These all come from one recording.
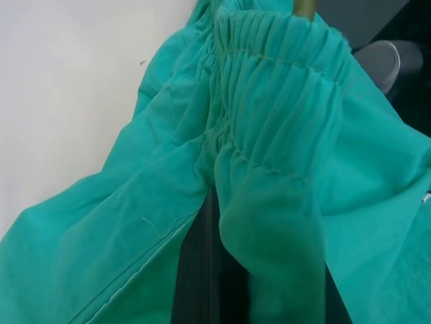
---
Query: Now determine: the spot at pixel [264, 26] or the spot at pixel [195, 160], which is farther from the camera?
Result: The spot at pixel [195, 160] is the farther one.
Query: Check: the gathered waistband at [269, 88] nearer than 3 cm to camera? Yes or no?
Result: No.
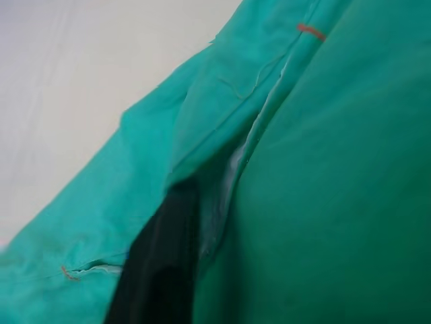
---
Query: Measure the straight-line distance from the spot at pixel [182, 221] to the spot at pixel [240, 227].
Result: Somewhere around 2.2 cm.
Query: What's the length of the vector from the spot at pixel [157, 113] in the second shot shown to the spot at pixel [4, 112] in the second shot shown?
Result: It's about 19.3 cm.
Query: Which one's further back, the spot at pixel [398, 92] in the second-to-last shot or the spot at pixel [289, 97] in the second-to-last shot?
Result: The spot at pixel [398, 92] in the second-to-last shot is deeper.
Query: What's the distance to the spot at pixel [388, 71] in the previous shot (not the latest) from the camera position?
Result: It's about 36.4 cm away.
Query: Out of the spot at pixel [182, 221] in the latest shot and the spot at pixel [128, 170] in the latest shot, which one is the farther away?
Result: The spot at pixel [128, 170] in the latest shot is deeper.
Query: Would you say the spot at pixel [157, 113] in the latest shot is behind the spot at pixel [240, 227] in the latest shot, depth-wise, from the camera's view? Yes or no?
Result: Yes.
